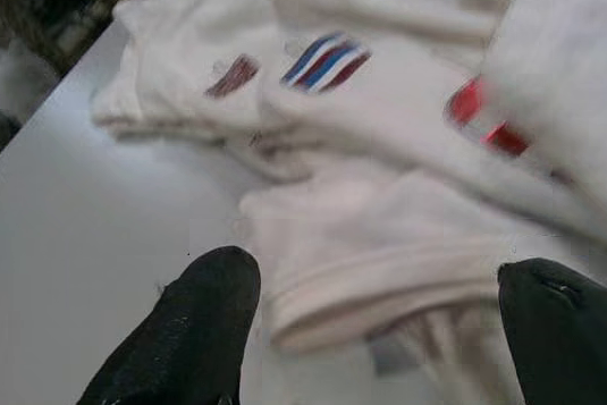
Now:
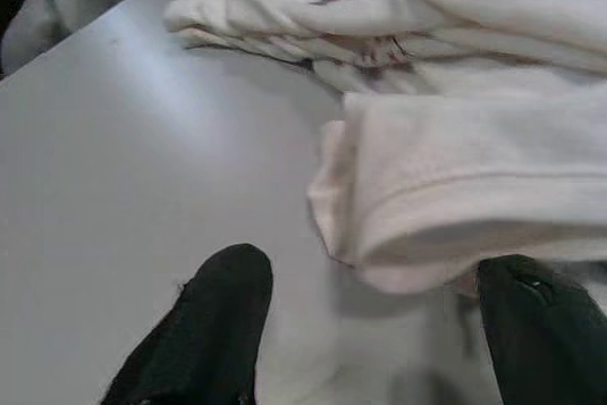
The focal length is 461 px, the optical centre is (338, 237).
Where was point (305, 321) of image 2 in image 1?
[254, 376]
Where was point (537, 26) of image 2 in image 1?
[349, 132]
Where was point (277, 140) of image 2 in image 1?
[207, 222]
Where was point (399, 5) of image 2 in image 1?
[263, 109]
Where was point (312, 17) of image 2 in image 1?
[208, 111]
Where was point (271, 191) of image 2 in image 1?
hidden
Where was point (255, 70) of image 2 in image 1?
[178, 155]
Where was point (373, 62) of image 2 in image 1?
[263, 144]
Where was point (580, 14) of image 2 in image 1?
[369, 126]
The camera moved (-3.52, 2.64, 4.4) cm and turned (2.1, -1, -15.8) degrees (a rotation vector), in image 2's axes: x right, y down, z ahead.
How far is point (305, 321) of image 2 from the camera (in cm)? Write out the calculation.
In image 1: (254, 376)
Lens distortion: small
With the camera's turn undone = (254, 376) rotated by (-2.1, 1, 15.8) degrees = (224, 366)
Shift in x = 224 − 305 = -81 px
Pixels from centre = 224 − 338 = -114 px
Depth = (focal length × move right − pixels from centre × move ahead) ÷ shift = (461 × (-3.52) − (-114) × 4.4) ÷ (-81) = (-1622.72 − (-501.6)) ÷ (-81) = -1121.12 ÷ (-81) = 13.8 cm
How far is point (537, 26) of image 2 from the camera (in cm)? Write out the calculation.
In image 1: (349, 132)
Lens distortion: small
With the camera's turn undone = (349, 132) rotated by (-2.1, 1, 15.8) degrees = (383, 157)
Shift in x = 383 − 537 = -154 px
Pixels from centre = 383 − 338 = 45 px
Depth = (focal length × move right − pixels from centre × move ahead) ÷ shift = (461 × (-3.52) − 45 × 4.4) ÷ (-154) = (-1622.72 − 198) ÷ (-154) = -1820.72 ÷ (-154) = 11.8 cm
